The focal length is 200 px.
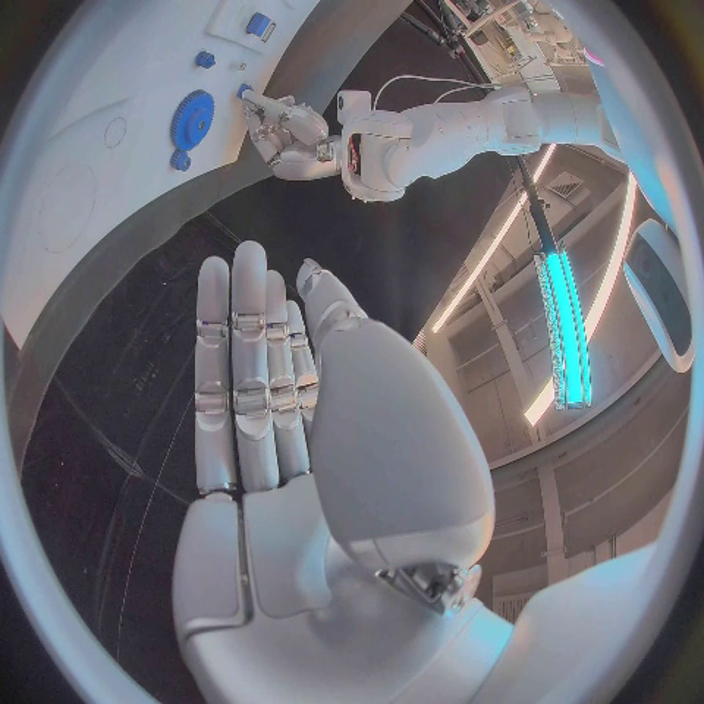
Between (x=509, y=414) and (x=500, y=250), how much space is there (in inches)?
94.40

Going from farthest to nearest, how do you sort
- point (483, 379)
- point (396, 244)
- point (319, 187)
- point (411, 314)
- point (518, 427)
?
point (483, 379) → point (518, 427) → point (411, 314) → point (396, 244) → point (319, 187)

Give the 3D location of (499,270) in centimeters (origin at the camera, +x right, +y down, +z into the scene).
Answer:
(269.1, -115.3, 275.5)

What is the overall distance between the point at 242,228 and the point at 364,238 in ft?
2.170

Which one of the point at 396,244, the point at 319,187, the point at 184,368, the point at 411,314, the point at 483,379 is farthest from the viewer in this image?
the point at 483,379

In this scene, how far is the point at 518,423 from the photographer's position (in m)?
1.826

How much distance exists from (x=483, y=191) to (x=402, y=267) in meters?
0.734

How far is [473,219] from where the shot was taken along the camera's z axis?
105.5 cm

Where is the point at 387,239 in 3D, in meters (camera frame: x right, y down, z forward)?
(0.247, -0.528, 1.075)

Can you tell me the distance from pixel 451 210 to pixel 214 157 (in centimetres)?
126.5

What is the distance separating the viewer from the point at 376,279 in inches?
47.22

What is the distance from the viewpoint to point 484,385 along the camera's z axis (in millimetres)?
2300

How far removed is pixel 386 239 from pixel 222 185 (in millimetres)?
957

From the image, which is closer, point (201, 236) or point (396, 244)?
point (201, 236)

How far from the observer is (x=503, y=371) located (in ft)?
7.030

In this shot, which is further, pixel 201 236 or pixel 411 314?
pixel 411 314

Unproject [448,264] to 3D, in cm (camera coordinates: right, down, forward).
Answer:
(69.8, -48.1, 120.2)

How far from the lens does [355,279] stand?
1.178 m

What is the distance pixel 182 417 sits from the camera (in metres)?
0.545

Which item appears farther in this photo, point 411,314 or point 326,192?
point 411,314

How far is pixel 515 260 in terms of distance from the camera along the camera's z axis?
2563 mm

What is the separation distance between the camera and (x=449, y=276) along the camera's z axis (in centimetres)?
124.4

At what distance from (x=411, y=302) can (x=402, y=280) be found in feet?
0.530
